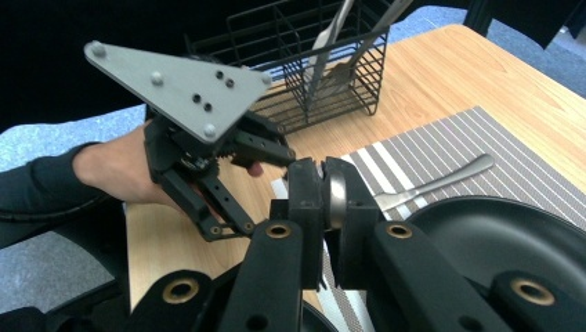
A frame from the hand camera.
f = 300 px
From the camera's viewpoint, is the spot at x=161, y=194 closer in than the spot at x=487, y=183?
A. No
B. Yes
B. Yes
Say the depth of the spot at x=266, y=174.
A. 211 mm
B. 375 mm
B. 375 mm
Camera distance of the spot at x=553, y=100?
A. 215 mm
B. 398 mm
B. 398 mm
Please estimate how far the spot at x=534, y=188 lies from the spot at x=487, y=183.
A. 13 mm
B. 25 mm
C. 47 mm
C. 47 mm
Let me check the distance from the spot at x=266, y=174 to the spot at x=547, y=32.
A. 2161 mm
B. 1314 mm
B. 1314 mm
